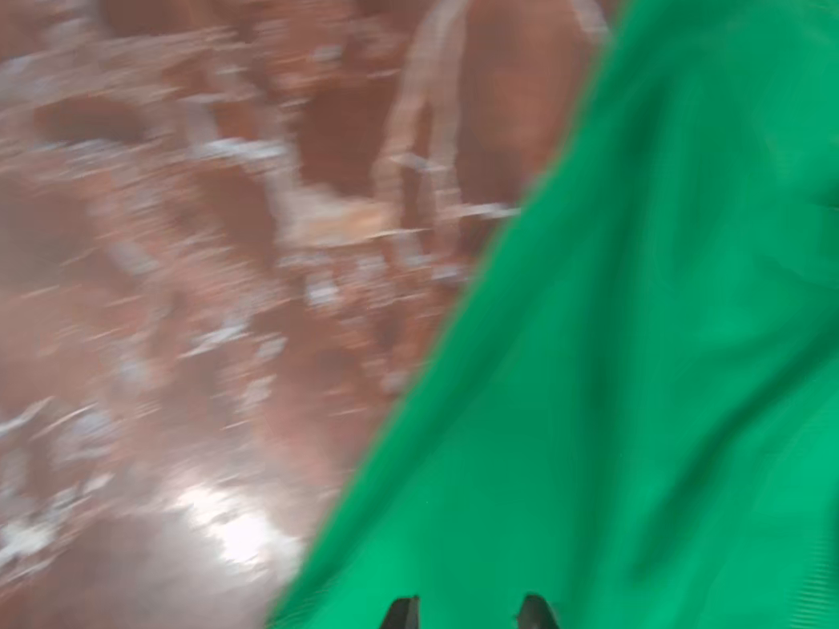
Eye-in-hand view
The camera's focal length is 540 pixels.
<question>how much do we translate the arm in the plane perpendicular to the gripper's axis to target the green cloth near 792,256
Roughly is fine.</question>
<answer>112 mm right, then 24 mm up.</answer>
<question>What's the forward offset of the green cloth from the fingertips along the tool axis? Roughly is fine.</question>
<answer>112 mm.</answer>
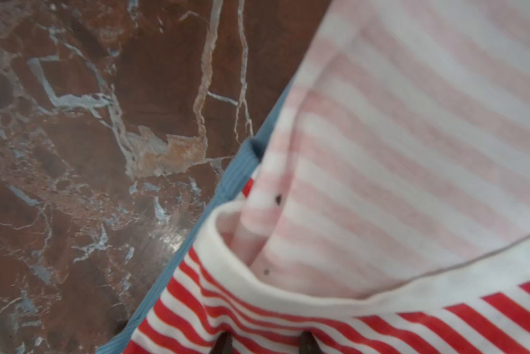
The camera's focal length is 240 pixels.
<question>how much do we translate the arm in the plane perpendicular to the gripper's axis to target the striped garment near 414,235
Roughly is fine.</question>
<answer>51 mm right, then 44 mm up.</answer>
<question>What's the forward offset of the striped garment near 414,235 from the fingertips along the tool axis? Roughly is fine.</question>
<answer>7 mm.</answer>
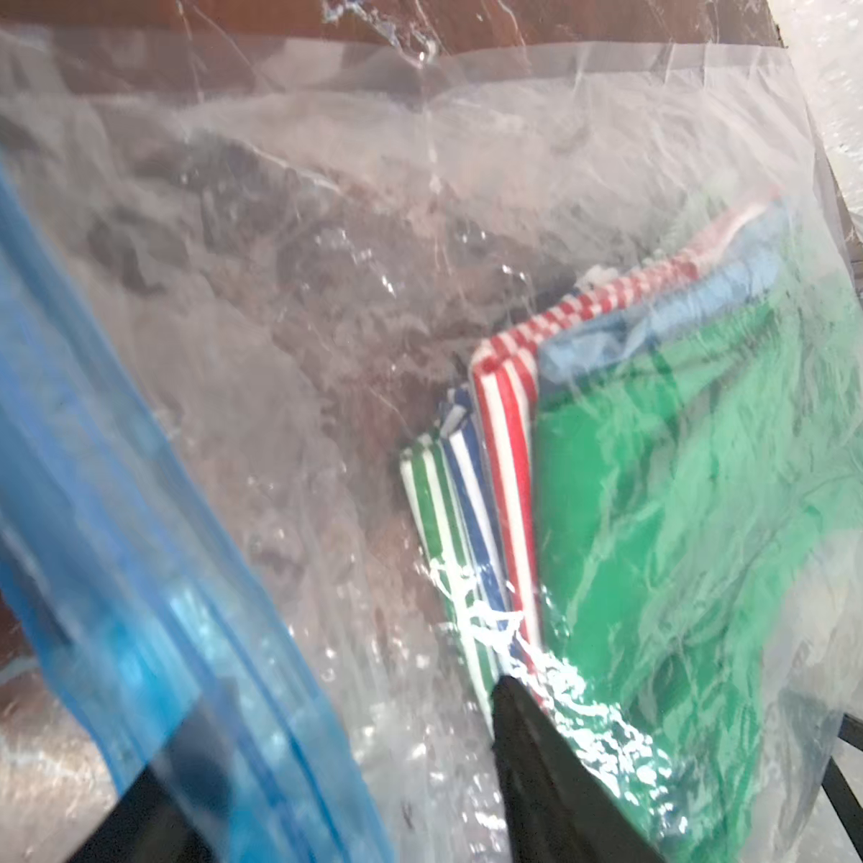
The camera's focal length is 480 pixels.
<question>how much do we translate the arm in the plane perpendicular to the gripper's axis to target the striped cloth near 511,423
Roughly is fine.</question>
<answer>47 mm right, then 21 mm up.</answer>
<question>What's the forward offset of the striped cloth near 511,423 from the fingertips along the tool axis? Roughly is fine.</question>
<answer>74 mm.</answer>
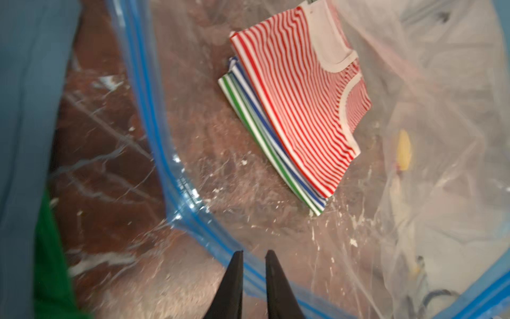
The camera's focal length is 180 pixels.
<question>how much do we translate the arm in the plane perpendicular to the gripper's axis to target the green cloth near 55,305
Roughly is fine.</question>
<answer>103 mm left, then 17 mm down.</answer>
<question>What's the forward offset of the striped garment near 309,84 from the fingertips along the tool axis? Roughly is fine.</question>
<answer>188 mm.</answer>
